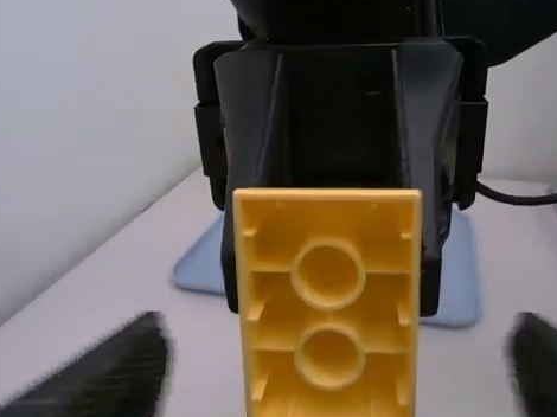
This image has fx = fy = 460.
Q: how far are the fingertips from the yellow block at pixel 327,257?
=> That's about 2.2 centimeters.
